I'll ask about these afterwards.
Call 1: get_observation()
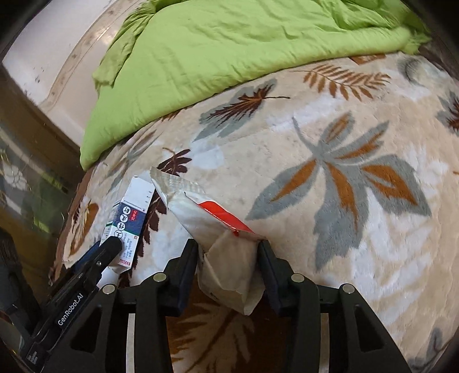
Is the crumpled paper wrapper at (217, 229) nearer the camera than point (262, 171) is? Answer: Yes
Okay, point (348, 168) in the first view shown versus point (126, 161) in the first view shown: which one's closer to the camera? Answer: Point (348, 168) in the first view shown is the nearer one.
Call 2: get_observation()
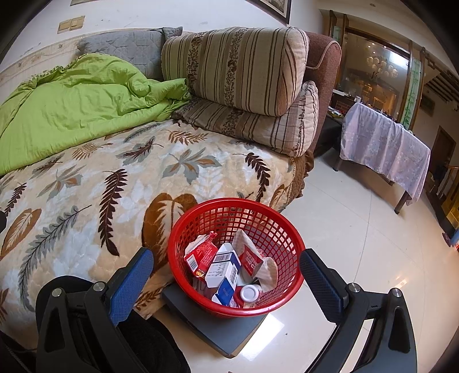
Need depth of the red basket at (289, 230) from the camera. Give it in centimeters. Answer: That's 28.7 cm.
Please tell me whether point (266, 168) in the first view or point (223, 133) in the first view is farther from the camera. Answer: Point (223, 133) in the first view, by depth.
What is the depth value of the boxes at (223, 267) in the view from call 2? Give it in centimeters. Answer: I'd estimate 26.3 cm.
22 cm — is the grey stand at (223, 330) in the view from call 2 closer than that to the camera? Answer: No
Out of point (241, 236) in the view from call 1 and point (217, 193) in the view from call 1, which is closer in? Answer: Should be point (241, 236) in the view from call 1.
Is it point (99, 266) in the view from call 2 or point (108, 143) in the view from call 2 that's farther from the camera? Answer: I'd go with point (108, 143) in the view from call 2.
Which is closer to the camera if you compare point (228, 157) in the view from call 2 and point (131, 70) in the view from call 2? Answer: Should be point (228, 157) in the view from call 2.
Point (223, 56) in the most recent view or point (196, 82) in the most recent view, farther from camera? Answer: Point (196, 82) in the most recent view.
